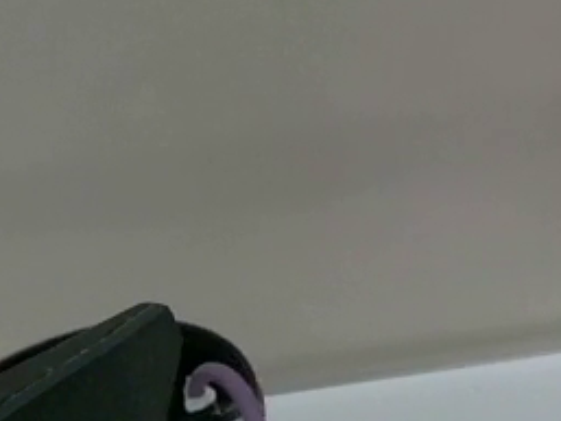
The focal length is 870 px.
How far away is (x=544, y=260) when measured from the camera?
34.71 inches

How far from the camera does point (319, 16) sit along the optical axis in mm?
779

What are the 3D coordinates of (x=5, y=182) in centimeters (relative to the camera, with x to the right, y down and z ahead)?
(-25.9, -2.7, 89.4)

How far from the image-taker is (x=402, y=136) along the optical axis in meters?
0.829

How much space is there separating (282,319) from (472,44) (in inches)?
14.30

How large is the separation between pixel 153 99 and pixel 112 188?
0.107 metres

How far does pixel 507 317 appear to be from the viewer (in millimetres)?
922

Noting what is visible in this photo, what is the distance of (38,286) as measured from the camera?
0.954 metres

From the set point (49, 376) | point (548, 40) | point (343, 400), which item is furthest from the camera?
point (343, 400)

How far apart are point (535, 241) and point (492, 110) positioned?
158mm

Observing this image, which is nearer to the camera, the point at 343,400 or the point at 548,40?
the point at 548,40

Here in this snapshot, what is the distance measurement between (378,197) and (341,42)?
164mm

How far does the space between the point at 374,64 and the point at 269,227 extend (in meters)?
0.205

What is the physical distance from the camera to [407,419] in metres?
0.878

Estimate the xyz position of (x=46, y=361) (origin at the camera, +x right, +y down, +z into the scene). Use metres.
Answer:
(-0.030, 0.020, 0.122)

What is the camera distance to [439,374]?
926 mm

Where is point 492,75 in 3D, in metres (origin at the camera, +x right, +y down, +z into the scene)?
(0.197, -0.127, 0.788)

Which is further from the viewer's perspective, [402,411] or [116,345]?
[402,411]

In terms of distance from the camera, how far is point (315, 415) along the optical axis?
916mm

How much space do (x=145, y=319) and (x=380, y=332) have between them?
32.41 inches

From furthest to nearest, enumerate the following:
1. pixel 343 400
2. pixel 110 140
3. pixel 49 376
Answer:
pixel 343 400
pixel 110 140
pixel 49 376

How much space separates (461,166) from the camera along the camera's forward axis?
2.752ft

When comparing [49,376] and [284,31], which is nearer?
[49,376]
